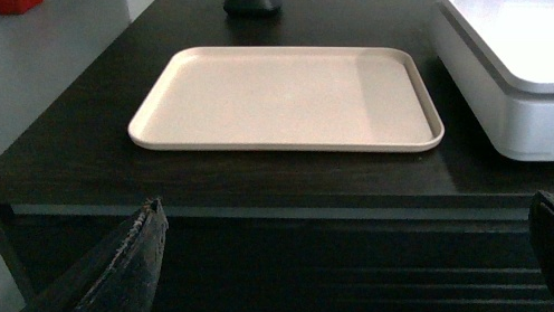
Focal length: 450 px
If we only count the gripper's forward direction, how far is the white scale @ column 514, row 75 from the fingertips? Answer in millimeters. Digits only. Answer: 241
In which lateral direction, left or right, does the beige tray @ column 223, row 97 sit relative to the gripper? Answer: left
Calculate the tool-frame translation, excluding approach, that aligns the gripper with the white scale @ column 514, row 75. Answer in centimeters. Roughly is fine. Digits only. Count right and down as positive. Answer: (16, 9)
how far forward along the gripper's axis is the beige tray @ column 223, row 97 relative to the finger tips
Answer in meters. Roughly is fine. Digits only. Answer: 0.37
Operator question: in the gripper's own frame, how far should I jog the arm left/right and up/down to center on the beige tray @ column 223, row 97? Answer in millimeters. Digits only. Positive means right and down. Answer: (-98, 174)
